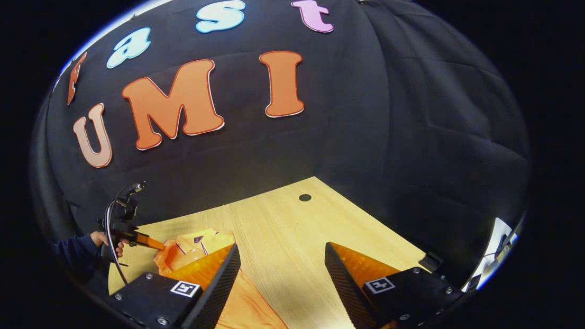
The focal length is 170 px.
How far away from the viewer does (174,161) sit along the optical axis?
0.520 meters

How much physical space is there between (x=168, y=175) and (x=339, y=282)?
674 mm

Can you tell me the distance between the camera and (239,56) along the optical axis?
0.466 m

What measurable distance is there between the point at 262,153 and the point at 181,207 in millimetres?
449

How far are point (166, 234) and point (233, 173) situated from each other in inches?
16.46

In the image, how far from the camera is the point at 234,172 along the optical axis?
64.4 cm

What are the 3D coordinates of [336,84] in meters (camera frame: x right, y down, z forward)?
(0.200, -0.395, 0.655)

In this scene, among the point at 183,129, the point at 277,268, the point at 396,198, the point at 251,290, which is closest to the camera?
the point at 251,290

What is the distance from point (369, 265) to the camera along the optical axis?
0.295 feet

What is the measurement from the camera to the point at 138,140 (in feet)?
1.387

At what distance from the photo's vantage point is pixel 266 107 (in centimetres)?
58.9

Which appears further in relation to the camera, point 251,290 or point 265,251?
point 265,251

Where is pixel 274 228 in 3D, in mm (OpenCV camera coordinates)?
(-57, 238, 516)

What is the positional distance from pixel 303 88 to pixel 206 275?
0.691 m

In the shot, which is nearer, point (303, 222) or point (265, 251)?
point (265, 251)

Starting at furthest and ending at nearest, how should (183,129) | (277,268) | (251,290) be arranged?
(183,129) > (277,268) > (251,290)

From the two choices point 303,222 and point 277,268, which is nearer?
point 277,268

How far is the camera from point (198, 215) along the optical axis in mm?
616

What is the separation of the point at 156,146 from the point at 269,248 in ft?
1.814

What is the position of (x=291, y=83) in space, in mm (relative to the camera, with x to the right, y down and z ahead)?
(4, -353, 585)

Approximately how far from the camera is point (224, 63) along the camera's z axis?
0.458m

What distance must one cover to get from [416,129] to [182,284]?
71.2cm

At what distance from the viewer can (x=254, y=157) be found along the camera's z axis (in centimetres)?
65.3
